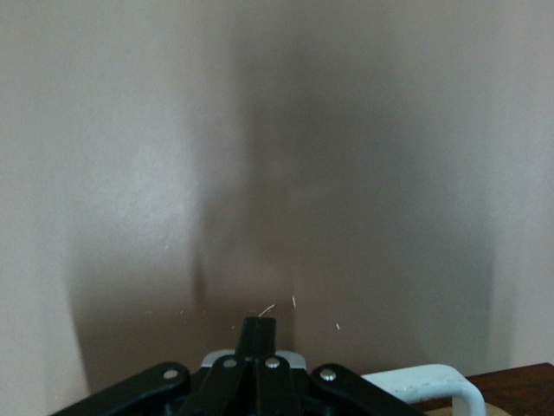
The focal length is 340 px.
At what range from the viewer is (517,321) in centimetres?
32.1

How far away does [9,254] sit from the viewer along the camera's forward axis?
0.783 feet

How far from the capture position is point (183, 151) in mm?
244

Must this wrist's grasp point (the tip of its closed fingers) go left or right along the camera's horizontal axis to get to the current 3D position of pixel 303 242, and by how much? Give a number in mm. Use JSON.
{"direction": "right", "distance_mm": 30}

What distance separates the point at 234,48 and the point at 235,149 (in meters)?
0.071

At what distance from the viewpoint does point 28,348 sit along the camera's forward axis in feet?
0.833

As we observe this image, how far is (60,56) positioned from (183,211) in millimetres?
130

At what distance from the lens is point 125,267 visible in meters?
0.255

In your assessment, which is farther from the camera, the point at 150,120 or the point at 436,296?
the point at 436,296

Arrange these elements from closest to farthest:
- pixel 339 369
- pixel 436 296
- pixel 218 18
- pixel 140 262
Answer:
pixel 339 369 < pixel 218 18 < pixel 140 262 < pixel 436 296

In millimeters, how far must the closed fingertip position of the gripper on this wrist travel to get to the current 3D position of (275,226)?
115

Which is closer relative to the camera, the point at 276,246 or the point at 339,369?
the point at 339,369

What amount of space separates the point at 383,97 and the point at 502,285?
0.208m

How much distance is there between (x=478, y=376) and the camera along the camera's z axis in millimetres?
326

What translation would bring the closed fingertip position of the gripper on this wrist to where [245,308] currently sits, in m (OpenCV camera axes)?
(-0.018, 0.018, 0.112)

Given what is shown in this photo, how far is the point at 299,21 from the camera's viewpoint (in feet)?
0.785

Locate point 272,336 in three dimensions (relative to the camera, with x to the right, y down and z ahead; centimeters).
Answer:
(-0.3, 5.3, 14.3)

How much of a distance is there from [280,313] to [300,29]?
0.726 ft

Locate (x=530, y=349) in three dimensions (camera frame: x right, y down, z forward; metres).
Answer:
(0.248, 0.137, 0.330)

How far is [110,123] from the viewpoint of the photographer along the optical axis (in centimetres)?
23.3

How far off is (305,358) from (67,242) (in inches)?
8.42

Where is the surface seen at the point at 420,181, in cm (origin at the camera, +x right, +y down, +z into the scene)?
(11.7, -2.5, 27.7)

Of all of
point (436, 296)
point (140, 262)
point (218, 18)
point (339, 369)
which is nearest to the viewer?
point (339, 369)

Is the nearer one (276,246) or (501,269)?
(276,246)

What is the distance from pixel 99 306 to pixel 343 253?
197 mm

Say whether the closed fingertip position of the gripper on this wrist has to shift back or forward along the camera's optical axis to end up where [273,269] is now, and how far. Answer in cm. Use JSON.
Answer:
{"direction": "forward", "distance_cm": 10.9}

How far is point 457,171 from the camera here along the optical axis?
0.280 meters
